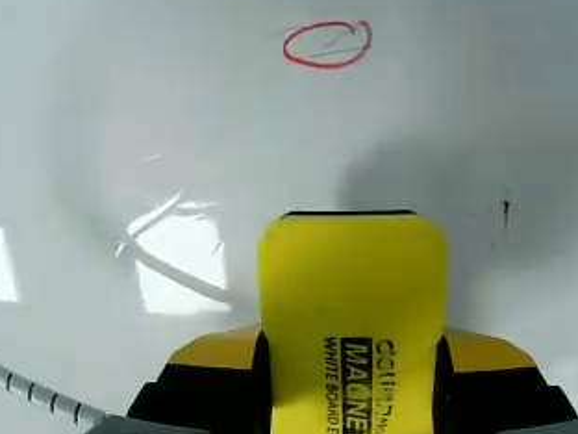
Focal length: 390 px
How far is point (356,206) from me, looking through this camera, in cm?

Roughly 16 cm

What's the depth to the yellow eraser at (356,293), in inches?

Roughly 4 in

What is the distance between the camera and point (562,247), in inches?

Roughly 6 in

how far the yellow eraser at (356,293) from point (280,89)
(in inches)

Roughly 4 in

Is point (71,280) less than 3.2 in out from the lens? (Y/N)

N

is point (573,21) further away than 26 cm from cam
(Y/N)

N

